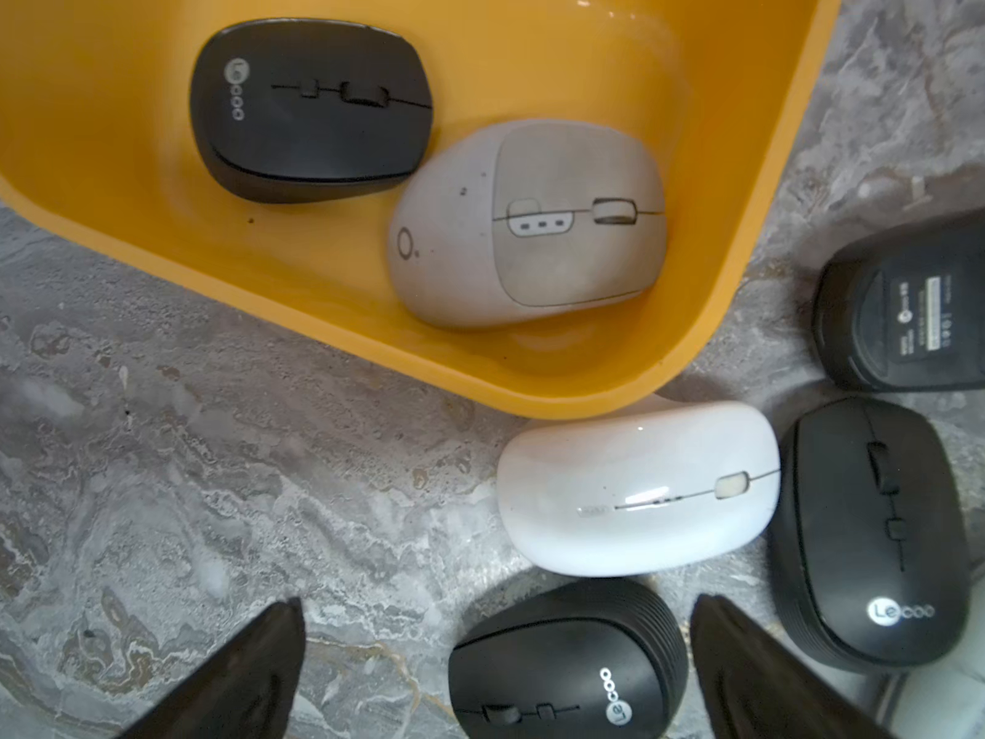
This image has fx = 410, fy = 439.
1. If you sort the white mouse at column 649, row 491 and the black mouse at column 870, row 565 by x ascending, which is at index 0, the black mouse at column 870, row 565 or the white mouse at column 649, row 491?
the white mouse
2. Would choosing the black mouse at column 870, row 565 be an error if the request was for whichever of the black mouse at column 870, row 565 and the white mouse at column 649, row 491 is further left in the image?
yes
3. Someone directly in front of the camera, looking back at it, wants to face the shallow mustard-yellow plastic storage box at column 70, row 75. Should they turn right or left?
right
